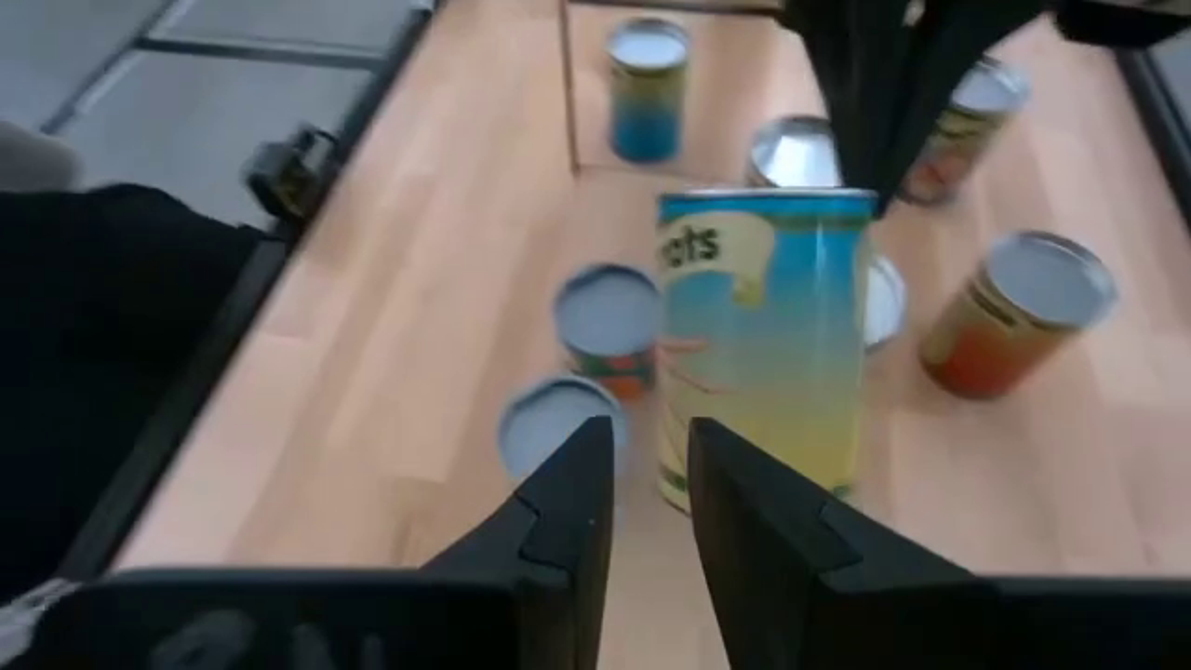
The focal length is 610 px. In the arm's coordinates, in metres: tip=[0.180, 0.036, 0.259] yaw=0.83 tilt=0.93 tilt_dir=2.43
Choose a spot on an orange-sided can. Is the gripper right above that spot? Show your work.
Orange-sided can: at (1033, 306)
Spot straight below the gripper: (634, 622)
Gap right in the picture ≈ 0.229 m
Gap up in the picture ≈ 0.153 m
Picture right, in the arm's axes = (cos(yaw), sin(yaw)) = (cos(0.83), sin(0.83)) = (0.675, 0.738)
Picture up, in the arm's axes = (-sin(yaw), cos(yaw)) = (-0.738, 0.675)
Move = gap right * picture right + gap up * picture up = 0.229 * (0.675, 0.738) + 0.153 * (-0.738, 0.675) = (0.042, 0.272) m
Goal = tip + move = (0.180, 0.036) + (0.042, 0.272) = (0.222, 0.308) m
Length of the move = sqrt(0.042^2 + 0.272^2) = 0.275 m
Lined up (within 0.02 m)? 0.275 >= 0.02, so no
